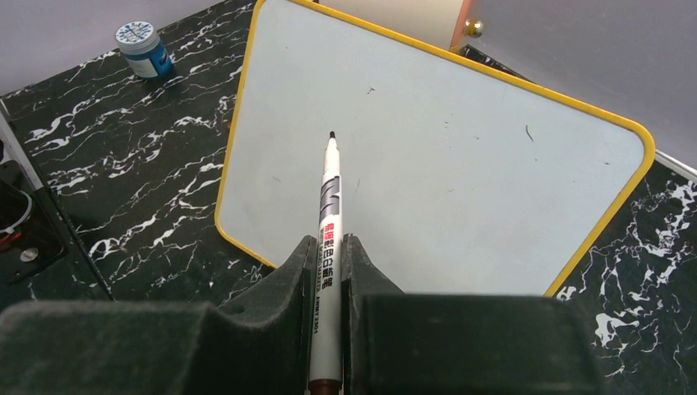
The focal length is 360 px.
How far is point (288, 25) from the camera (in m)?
0.322
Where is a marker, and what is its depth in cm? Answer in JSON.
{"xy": [325, 346], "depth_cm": 10.6}
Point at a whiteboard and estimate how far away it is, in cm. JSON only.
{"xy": [492, 169], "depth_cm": 28.7}
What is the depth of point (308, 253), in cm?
12.3
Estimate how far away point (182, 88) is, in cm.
60.5
